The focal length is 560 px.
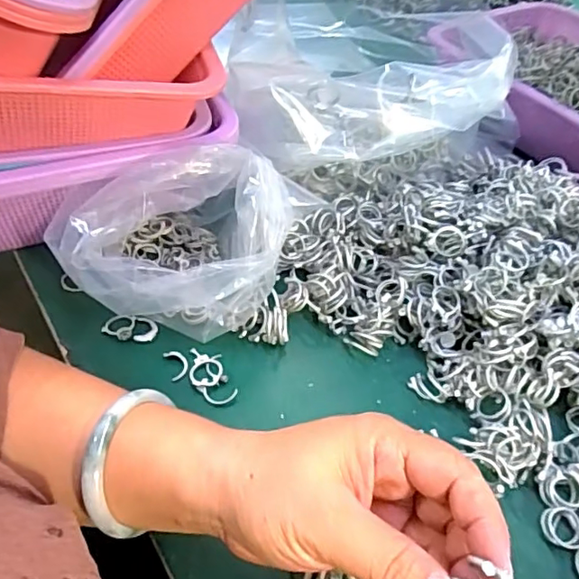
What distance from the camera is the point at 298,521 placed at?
0.20 metres

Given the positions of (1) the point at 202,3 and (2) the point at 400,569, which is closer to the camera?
(2) the point at 400,569

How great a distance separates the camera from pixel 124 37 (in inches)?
14.72

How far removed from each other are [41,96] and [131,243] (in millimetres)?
130

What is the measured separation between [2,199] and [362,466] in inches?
12.29

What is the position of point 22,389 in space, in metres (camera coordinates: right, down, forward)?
(-0.130, 0.048, 0.271)

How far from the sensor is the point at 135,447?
0.25 meters

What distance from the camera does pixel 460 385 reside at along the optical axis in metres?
0.37

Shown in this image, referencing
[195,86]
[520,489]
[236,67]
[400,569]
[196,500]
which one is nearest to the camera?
[400,569]

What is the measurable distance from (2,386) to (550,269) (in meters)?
0.34

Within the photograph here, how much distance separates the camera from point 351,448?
0.22 meters

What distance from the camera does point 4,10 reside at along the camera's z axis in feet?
0.97

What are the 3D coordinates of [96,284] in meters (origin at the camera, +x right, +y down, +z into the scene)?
(-0.131, -0.003, 0.380)

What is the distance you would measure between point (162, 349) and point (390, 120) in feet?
0.81

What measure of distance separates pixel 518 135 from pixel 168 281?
409mm

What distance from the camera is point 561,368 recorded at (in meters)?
0.36

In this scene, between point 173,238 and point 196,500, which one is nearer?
point 196,500

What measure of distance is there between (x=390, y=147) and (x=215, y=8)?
170 mm

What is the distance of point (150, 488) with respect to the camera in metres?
0.24

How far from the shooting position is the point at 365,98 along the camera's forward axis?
0.42 meters

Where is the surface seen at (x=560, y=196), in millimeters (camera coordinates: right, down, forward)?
(201, -69, 415)

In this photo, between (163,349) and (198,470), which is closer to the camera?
(198,470)

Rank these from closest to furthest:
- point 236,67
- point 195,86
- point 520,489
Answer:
point 520,489, point 195,86, point 236,67
